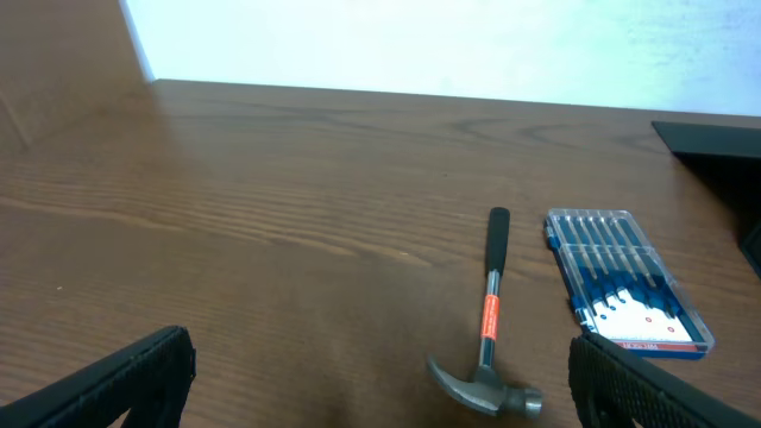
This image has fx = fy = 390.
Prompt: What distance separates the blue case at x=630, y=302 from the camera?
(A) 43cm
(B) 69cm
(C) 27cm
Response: C

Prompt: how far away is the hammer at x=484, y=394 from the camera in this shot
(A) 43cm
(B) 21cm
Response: B

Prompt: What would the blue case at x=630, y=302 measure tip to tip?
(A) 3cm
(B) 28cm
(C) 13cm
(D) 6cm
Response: C

